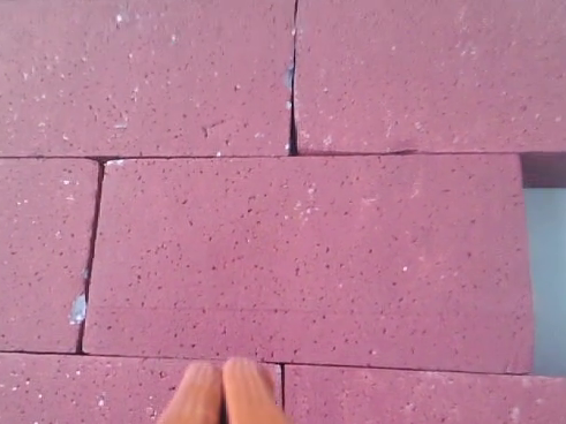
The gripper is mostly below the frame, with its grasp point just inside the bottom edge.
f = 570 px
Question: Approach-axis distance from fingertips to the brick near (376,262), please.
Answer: Something like 18.6cm.

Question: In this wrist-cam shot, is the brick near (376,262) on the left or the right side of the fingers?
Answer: Looks like right.

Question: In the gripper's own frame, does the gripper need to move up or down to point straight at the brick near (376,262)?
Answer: Move down.

